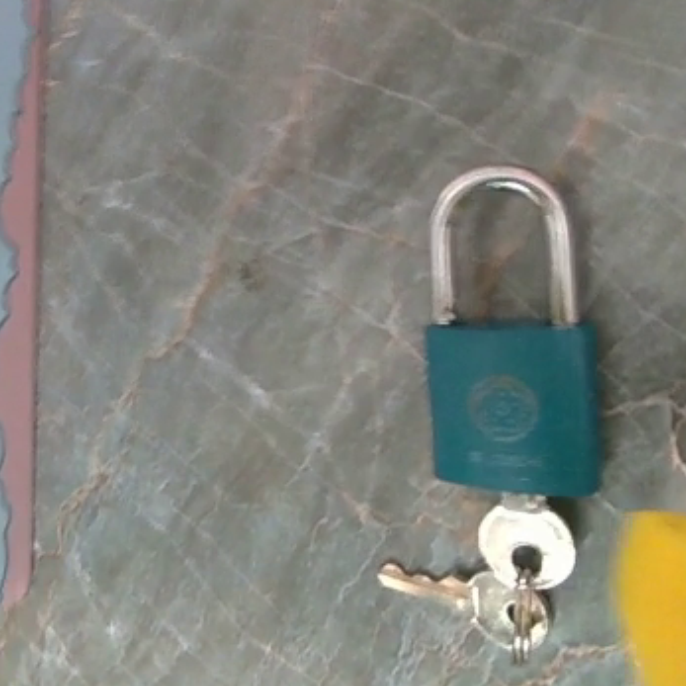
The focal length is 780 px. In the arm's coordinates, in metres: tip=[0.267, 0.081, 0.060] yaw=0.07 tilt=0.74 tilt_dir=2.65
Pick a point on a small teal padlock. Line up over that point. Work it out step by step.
Small teal padlock: pixel (514, 406)
Going straight down, the gripper lands at: (430, 463)
Error right in the image ≈ 0.013 m
Error up in the image ≈ 0.012 m
Image right, in the arm's axes = (cos(yaw), sin(yaw)) = (cos(0.07), sin(0.07)) = (0.998, 0.070)
Image up, in the arm's axes = (-sin(yaw), cos(yaw)) = (-0.070, 0.998)
Move = error right · image right + error up · image up = 0.013 · (0.998, 0.070) + 0.012 · (-0.070, 0.998) = (0.012, 0.013) m
Target = tip + move = (0.267, 0.081) + (0.012, 0.013) = (0.279, 0.094) m
Distance to move = √(0.012² + 0.013²) = 0.018 m
Lined up already (within 0.02 m)? 0.018 < 0.02, so yes
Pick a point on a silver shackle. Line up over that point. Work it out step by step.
Silver shackle: pixel (524, 182)
Going straight down, the gripper lands at: (430, 463)
Error right in the image ≈ 0.011 m
Error up in the image ≈ 0.044 m
Image right, in the arm's axes = (cos(yaw), sin(yaw)) = (cos(0.07), sin(0.07)) = (0.998, 0.070)
Image up, in the arm's axes = (-sin(yaw), cos(yaw)) = (-0.070, 0.998)
Move = error right · image right + error up · image up = 0.011 · (0.998, 0.070) + 0.044 · (-0.070, 0.998) = (0.008, 0.045) m
Target = tip + move = (0.267, 0.081) + (0.008, 0.045) = (0.275, 0.126) m
Distance to move = √(0.008² + 0.045²) = 0.046 m
Lined up already (within 0.02 m)? 0.046 ≥ 0.02, so no
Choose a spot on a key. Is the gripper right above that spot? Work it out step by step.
Key: pixel (514, 627)
Going straight down, the gripper lands at: (430, 463)
Error right in the image ≈ 0.011 m
Error up in the image ≈ -0.028 m
Image right, in the arm's axes = (cos(yaw), sin(yaw)) = (cos(0.07), sin(0.07)) = (0.998, 0.070)
Image up, in the arm's axes = (-sin(yaw), cos(yaw)) = (-0.070, 0.998)
Move = error right · image right + error up · image up = 0.011 · (0.998, 0.070) + (-0.028) · (-0.070, 0.998) = (0.013, -0.027) m
Target = tip + move = (0.267, 0.081) + (0.013, -0.027) = (0.280, 0.054) m
Distance to move = √(0.013² + (-0.027)²) = 0.030 m
Lined up (within 0.02 m)? 0.030 ≥ 0.02, so no
